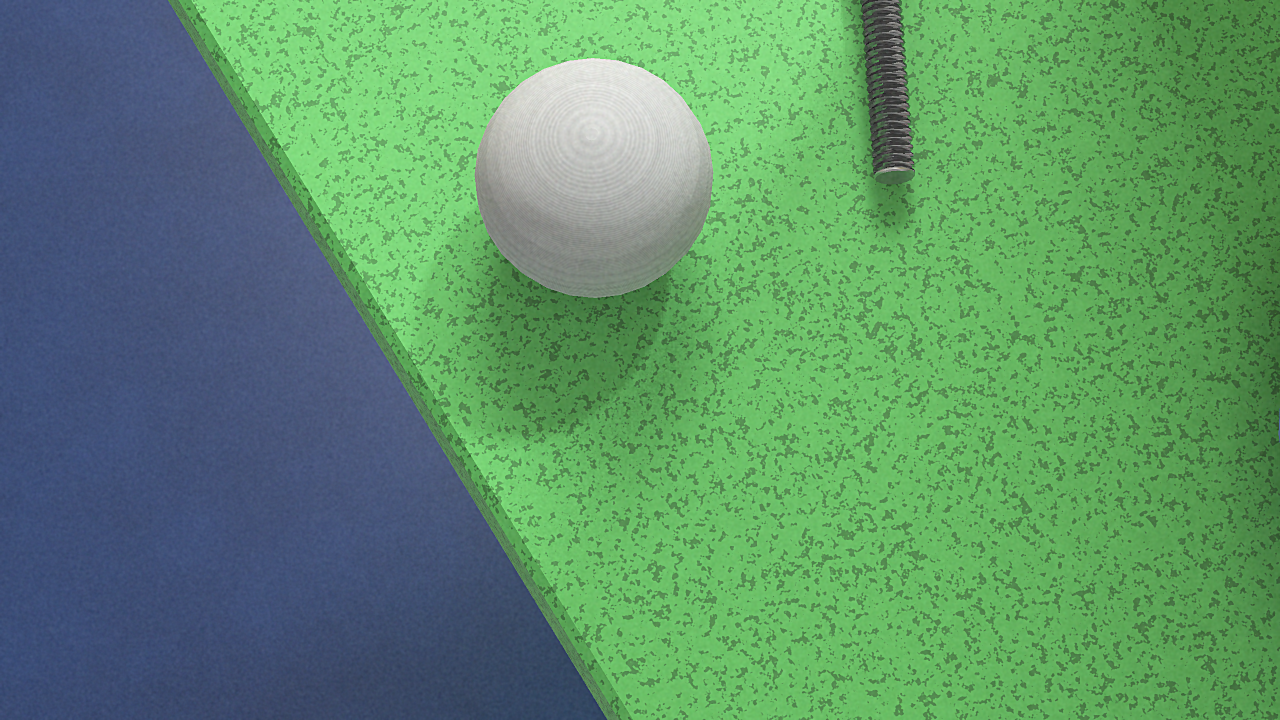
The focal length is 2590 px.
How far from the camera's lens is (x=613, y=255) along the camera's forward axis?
0.450 m

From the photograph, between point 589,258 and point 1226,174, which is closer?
point 589,258

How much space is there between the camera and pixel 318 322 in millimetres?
1266

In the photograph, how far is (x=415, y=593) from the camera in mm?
1228

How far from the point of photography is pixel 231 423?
4.106ft

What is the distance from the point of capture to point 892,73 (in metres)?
0.484

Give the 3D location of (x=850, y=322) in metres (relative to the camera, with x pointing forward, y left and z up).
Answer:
(0.480, -0.039, 0.007)

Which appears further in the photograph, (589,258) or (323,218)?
(323,218)

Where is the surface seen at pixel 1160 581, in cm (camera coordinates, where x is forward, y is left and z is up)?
(46.6, -9.4, -4.0)

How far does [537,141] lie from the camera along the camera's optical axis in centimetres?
44.7

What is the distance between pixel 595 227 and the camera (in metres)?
0.447

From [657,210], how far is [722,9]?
6.6cm

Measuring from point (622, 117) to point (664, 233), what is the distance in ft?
0.071

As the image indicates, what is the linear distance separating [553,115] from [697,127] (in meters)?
0.028

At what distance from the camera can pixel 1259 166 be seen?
48.9 cm

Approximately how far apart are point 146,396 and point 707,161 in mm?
837

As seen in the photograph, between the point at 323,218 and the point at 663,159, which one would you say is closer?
the point at 663,159

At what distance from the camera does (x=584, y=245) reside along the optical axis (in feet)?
1.472

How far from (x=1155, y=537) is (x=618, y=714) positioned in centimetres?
10.2

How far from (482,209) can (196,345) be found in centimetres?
82.5

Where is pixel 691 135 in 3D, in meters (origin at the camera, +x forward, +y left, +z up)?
(0.455, -0.009, 0.039)
